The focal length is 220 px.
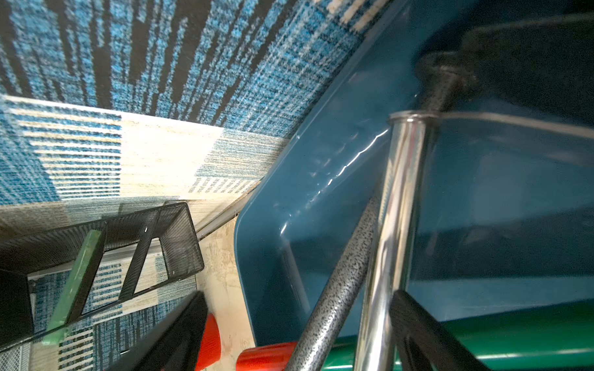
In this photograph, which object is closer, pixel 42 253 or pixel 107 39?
pixel 107 39

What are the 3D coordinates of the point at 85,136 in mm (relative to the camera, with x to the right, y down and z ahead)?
(-186, -41, 194)

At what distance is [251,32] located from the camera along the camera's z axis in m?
0.141

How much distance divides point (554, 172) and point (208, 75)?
22.5cm

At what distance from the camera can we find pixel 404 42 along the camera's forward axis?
0.130m

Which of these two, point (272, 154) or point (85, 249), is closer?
point (272, 154)

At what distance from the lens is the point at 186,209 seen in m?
0.411

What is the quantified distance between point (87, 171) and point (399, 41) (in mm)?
325

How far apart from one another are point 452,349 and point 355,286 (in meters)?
0.089

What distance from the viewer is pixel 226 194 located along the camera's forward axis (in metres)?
0.432

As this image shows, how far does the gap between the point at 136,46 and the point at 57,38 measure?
0.035m

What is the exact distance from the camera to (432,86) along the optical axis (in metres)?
0.135

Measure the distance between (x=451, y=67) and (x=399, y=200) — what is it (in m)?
0.080

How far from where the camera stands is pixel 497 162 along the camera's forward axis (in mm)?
139

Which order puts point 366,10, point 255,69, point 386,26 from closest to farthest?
point 386,26, point 366,10, point 255,69

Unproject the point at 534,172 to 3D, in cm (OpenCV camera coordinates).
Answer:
(13.8, -0.7, 12.7)

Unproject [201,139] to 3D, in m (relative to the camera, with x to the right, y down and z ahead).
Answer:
(-0.105, -0.047, 0.241)

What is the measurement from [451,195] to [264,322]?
235 mm

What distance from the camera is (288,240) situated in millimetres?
305

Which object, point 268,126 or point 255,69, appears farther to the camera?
point 268,126

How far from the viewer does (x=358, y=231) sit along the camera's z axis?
0.152 metres

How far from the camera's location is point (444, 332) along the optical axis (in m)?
0.070

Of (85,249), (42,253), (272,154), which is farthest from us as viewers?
(42,253)
